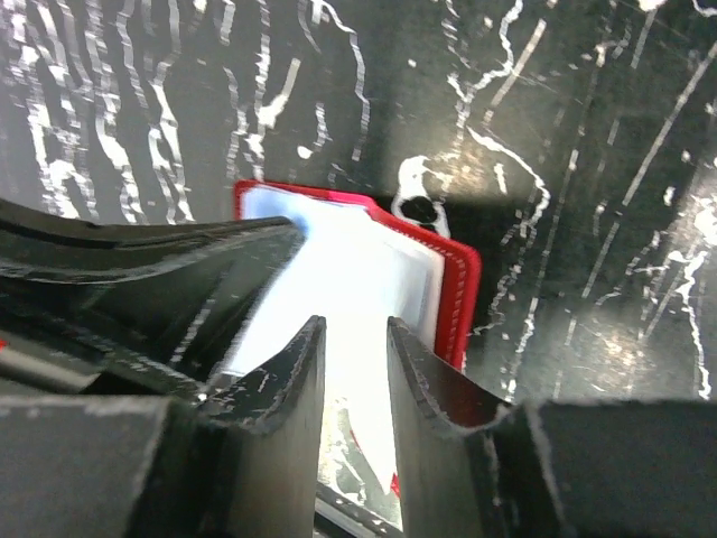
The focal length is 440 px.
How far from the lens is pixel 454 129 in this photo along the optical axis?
0.536ft

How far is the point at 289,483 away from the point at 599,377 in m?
0.134

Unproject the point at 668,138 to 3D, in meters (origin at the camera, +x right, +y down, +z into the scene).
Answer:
(0.092, -0.041, 0.130)

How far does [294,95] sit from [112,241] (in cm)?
9.9

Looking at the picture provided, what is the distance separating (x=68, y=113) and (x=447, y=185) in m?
0.279

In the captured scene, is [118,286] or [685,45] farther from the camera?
[118,286]

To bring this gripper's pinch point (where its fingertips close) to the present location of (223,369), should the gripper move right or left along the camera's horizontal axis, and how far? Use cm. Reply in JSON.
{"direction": "left", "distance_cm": 5.8}

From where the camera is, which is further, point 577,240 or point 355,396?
point 355,396

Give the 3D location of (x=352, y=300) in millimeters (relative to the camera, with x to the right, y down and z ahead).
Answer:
(-5, 13, 207)

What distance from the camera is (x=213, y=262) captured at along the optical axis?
0.570 ft

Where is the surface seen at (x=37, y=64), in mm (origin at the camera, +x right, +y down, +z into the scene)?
(-226, -145, 302)

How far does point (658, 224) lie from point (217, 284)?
160 mm

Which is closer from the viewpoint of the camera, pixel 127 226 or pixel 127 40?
pixel 127 226

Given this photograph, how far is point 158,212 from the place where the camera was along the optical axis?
276 millimetres

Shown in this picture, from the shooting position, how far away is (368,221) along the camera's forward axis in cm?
18.7

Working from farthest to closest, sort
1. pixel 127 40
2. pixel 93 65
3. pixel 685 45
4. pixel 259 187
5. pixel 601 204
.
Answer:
pixel 93 65 > pixel 127 40 > pixel 259 187 > pixel 601 204 > pixel 685 45

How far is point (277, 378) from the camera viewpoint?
0.306 ft

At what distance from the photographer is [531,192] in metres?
0.155

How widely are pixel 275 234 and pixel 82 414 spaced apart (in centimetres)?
16.0

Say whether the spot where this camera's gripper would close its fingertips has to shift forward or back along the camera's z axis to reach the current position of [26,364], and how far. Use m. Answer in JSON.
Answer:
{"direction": "back", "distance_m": 0.026}

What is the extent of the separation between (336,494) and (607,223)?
21.7 centimetres

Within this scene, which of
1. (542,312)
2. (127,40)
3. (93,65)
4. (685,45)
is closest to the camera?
(685,45)

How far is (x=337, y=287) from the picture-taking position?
0.210 m

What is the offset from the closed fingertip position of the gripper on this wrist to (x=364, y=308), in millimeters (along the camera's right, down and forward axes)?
(3, -3, 55)

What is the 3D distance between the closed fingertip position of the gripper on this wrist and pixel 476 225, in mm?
63

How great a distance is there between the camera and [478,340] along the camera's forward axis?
0.603 feet

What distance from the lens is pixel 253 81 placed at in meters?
0.206
